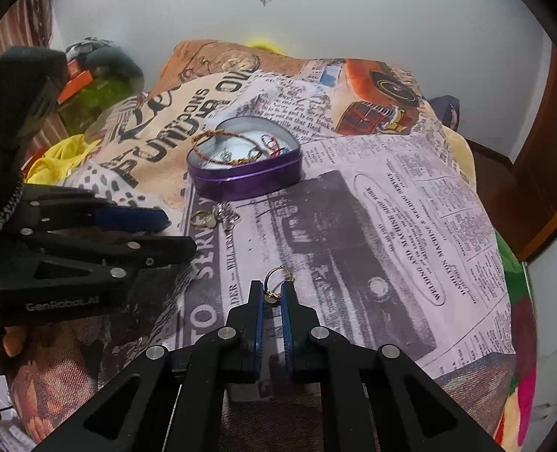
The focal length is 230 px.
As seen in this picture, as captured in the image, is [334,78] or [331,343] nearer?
[331,343]

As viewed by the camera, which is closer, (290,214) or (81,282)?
(81,282)

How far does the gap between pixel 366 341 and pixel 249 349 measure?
0.216 feet

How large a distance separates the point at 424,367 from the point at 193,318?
13.3cm

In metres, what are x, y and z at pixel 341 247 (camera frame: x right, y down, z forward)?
(0.041, 0.014, 0.147)

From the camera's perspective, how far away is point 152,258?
0.359 feet

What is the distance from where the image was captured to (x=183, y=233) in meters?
0.167

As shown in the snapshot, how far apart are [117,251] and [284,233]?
0.347ft

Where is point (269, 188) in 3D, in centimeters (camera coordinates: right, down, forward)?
(-0.7, -3.2, 19.4)

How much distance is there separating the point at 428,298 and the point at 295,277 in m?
0.087

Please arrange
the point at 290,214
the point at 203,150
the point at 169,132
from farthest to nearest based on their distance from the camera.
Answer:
the point at 169,132 → the point at 203,150 → the point at 290,214

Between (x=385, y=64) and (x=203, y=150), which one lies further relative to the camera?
(x=385, y=64)

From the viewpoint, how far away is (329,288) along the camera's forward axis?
0.127m

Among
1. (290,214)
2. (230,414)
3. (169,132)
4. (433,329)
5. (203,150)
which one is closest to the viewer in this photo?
(230,414)

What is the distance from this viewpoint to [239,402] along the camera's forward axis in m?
0.084

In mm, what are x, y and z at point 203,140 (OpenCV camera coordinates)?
(-70, -81, 198)

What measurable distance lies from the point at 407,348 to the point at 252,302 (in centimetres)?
8.6

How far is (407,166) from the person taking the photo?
20.6 cm

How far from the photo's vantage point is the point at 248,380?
6.5 cm

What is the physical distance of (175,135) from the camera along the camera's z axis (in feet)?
0.771

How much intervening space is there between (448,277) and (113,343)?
22.3 cm

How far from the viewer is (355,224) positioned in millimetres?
161

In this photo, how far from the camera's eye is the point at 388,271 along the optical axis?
0.132 metres
